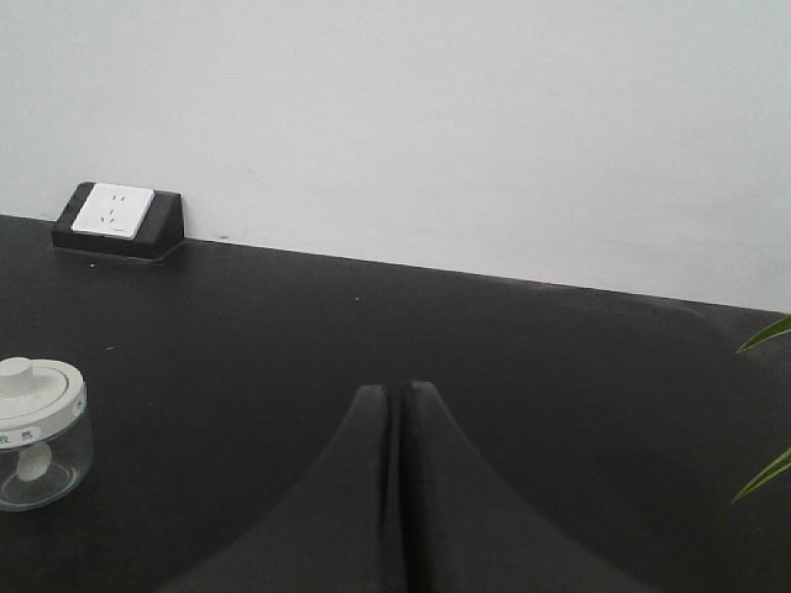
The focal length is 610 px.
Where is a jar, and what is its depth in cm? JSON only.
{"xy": [45, 423], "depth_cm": 39.9}
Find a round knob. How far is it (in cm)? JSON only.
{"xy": [17, 379], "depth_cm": 41.0}
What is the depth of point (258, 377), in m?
0.59
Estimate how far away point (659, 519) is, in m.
0.48
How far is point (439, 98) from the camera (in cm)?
77.9
